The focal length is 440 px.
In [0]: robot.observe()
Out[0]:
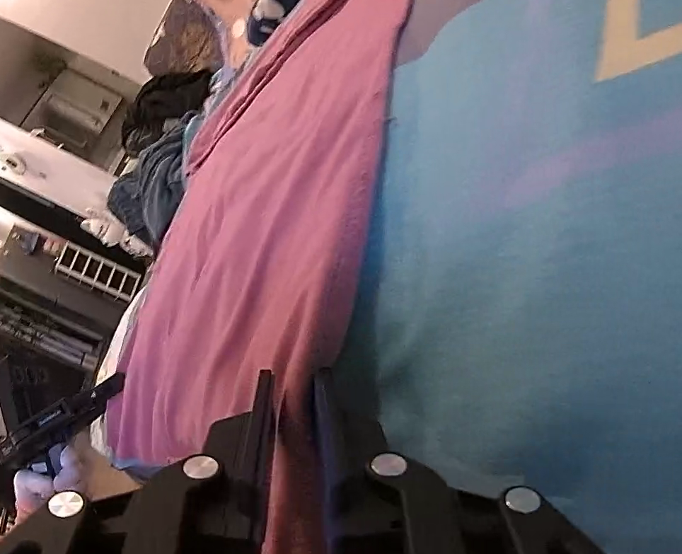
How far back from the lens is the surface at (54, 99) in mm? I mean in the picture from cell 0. 3376 millimetres
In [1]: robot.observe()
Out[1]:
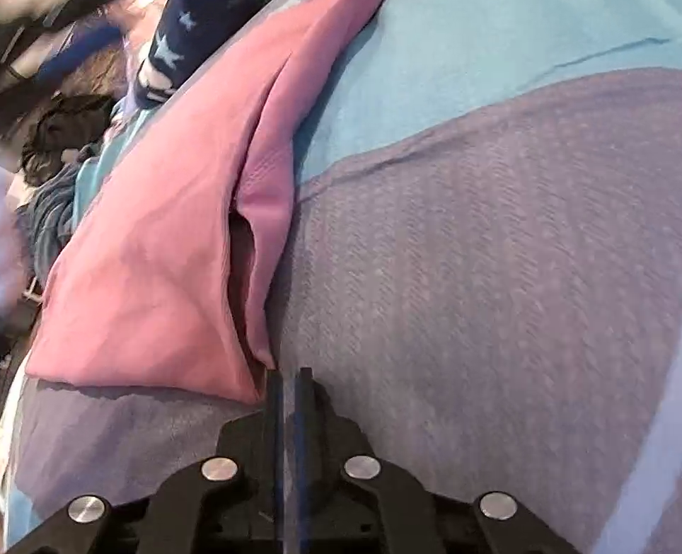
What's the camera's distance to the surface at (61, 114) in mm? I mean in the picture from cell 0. 3462 millimetres
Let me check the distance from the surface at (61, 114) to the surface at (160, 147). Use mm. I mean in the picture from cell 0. 3379 millimetres
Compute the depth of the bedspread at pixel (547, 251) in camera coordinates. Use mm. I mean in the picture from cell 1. 92 millimetres
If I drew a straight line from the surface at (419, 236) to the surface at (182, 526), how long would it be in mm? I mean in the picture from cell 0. 105 millimetres
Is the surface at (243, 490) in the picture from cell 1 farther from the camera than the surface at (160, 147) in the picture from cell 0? nope
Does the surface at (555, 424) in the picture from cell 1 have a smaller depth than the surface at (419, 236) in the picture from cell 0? yep
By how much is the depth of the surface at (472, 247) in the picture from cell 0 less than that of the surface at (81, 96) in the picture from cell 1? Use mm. 1098 millimetres
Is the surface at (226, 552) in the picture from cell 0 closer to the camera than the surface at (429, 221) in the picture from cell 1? yep
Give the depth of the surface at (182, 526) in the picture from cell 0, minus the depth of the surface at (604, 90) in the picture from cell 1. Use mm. -36 millimetres
